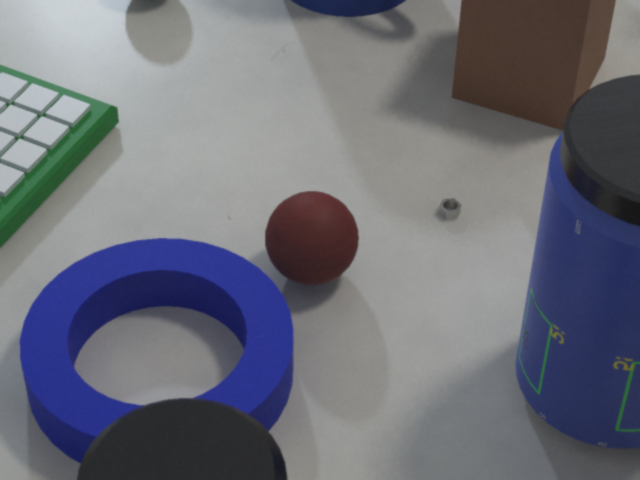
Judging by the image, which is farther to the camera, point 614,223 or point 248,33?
point 248,33

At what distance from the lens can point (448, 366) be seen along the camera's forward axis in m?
0.66

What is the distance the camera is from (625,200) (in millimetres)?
529

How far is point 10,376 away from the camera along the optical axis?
648mm

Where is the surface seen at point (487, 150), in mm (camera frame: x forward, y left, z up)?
(756, -85, 45)

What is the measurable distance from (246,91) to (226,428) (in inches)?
13.31

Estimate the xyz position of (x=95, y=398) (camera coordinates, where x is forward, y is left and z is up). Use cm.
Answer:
(60.9, 9.2, -6.5)

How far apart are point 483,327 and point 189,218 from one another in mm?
152

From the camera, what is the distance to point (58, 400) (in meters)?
0.61

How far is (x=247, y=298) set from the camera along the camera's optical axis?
64.9 cm

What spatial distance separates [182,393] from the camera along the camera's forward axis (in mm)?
642

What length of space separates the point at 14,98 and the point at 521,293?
0.27m

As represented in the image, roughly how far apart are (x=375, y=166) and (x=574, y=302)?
19.7 centimetres

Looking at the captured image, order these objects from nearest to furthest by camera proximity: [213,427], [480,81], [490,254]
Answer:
[213,427], [490,254], [480,81]

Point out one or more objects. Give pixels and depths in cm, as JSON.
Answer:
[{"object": "ball", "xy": [311, 238], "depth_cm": 65.8}, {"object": "nut", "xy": [452, 205], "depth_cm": 72.4}]

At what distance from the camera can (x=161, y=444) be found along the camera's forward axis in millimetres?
472

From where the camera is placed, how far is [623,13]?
0.84 meters
